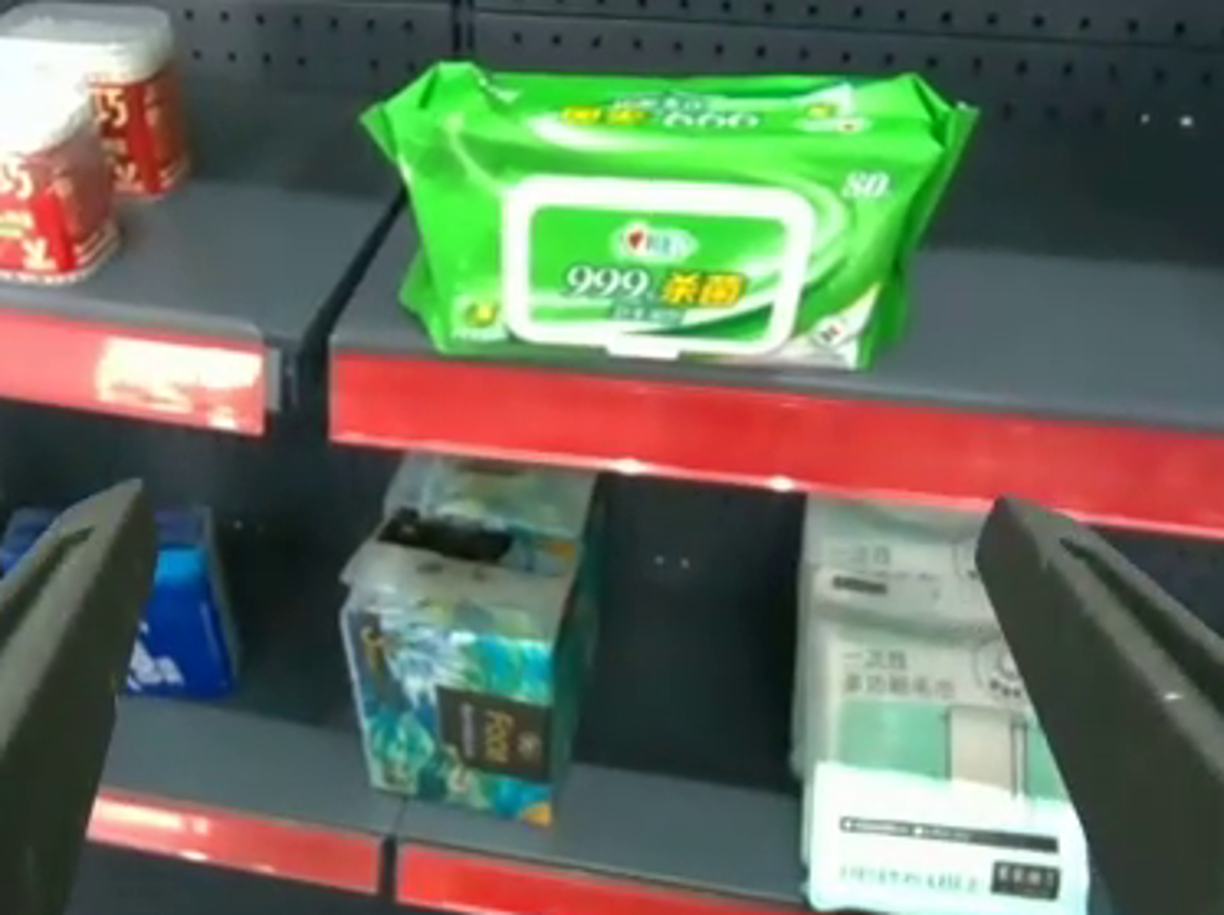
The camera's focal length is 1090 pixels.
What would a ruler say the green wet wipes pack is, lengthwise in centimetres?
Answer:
19.6 cm
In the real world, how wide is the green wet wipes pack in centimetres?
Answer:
10.8 cm
